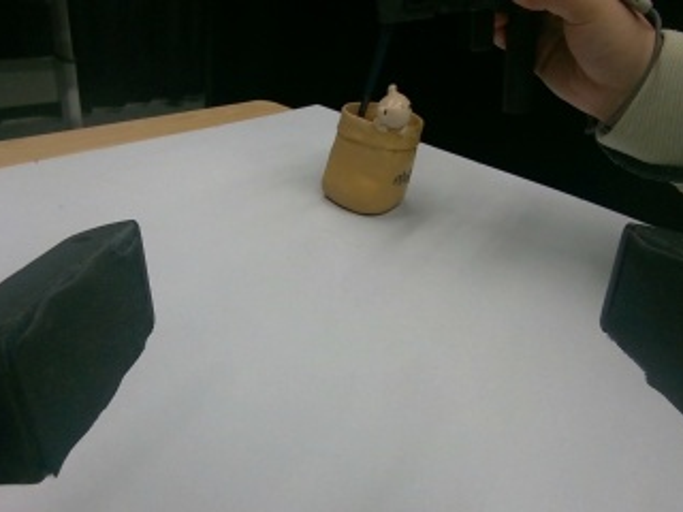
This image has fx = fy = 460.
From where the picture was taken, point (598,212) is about 20.6 inches away.
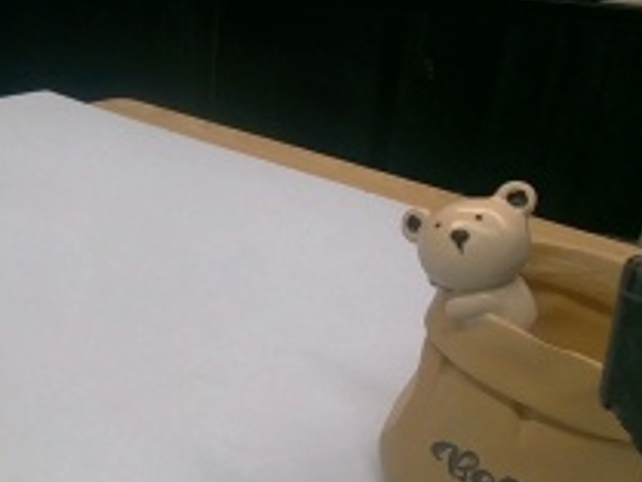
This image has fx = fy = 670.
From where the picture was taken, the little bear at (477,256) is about 6.9 inches away.
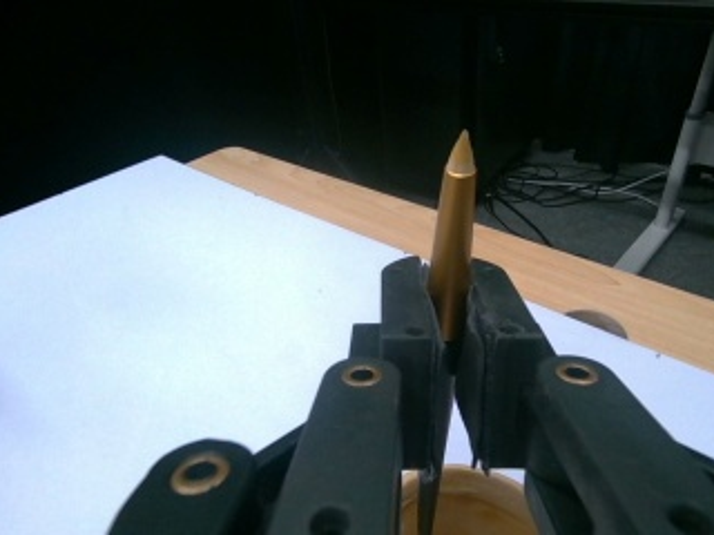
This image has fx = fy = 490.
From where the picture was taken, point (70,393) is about 12.6 inches away.
